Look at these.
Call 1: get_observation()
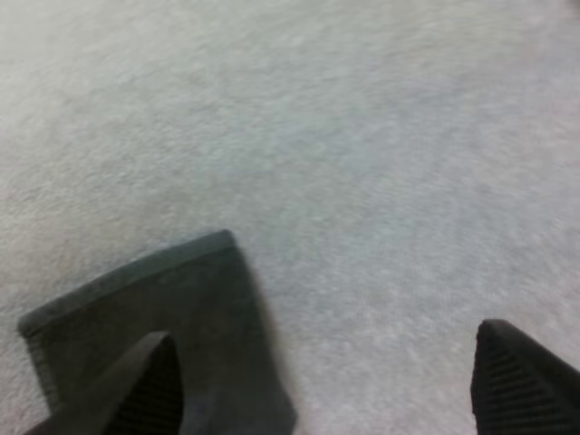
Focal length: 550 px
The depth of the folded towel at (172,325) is 13.8 inches.
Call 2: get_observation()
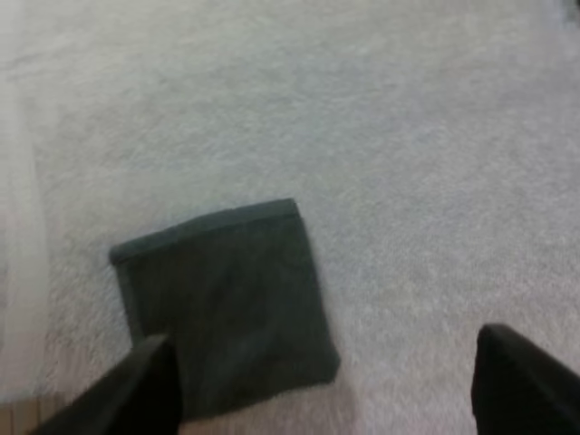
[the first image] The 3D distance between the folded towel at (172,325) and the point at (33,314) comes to 3.4 inches.
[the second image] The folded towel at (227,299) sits 15.7 inches from the camera.
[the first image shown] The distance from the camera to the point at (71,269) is 15.4 inches.
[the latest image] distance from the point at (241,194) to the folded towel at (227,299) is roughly 3.8 inches
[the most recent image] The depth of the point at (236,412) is 15.7 inches.
